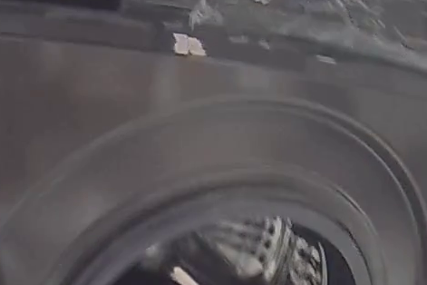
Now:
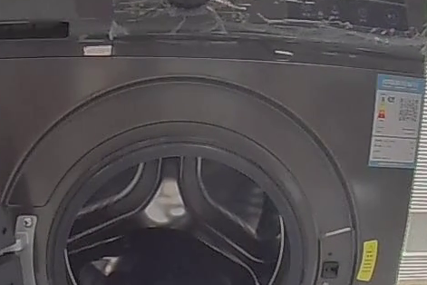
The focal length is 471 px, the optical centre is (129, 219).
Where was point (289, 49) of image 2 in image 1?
[406, 79]
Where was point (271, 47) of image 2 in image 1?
[389, 74]
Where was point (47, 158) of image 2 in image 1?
[54, 214]
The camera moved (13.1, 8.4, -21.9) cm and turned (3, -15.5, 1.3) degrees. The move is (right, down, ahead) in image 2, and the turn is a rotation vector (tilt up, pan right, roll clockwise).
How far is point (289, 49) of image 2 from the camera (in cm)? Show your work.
Match in image 1: (406, 79)
Lens distortion: too large to triangulate
Depth by eye: about 48.9 cm
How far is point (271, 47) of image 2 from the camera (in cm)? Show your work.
Match in image 1: (389, 74)
Lens distortion: too large to triangulate
Depth by eye: about 48.9 cm
